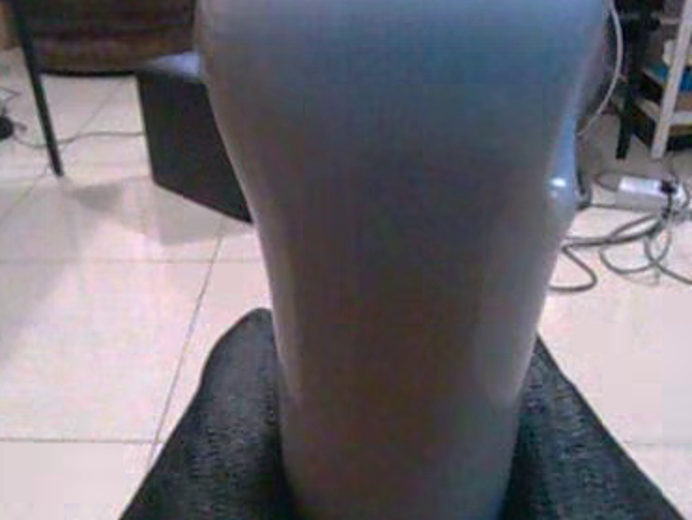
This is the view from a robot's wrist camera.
<question>distance from camera to the point at (528, 419)?</question>
<answer>68 millimeters</answer>
<question>distance from camera to the point at (154, 477)?</question>
<answer>64 millimeters</answer>
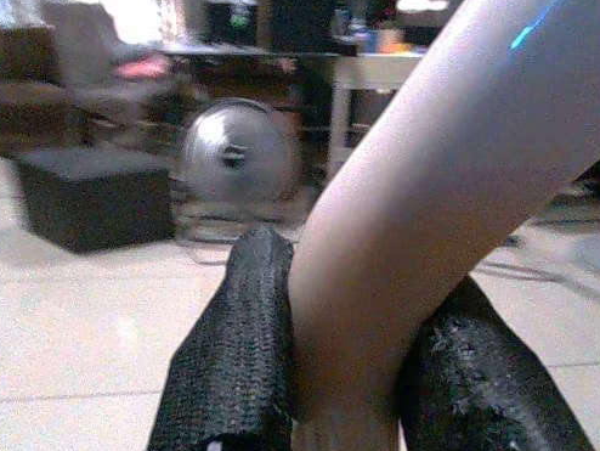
<question>distance from camera to the point at (440, 120)?</question>
<answer>61 millimeters</answer>
<question>distance from camera to the point at (430, 227)?</question>
<answer>62 millimeters</answer>
